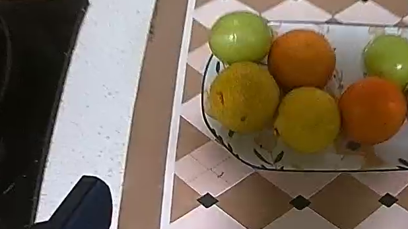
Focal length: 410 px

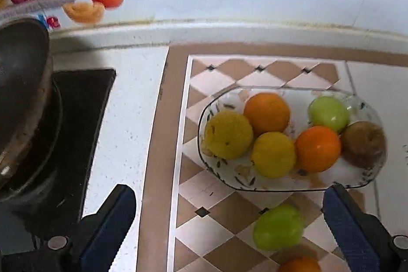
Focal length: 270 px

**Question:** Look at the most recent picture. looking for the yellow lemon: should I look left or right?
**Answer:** right

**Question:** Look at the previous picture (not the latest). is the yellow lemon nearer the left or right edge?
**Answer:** right

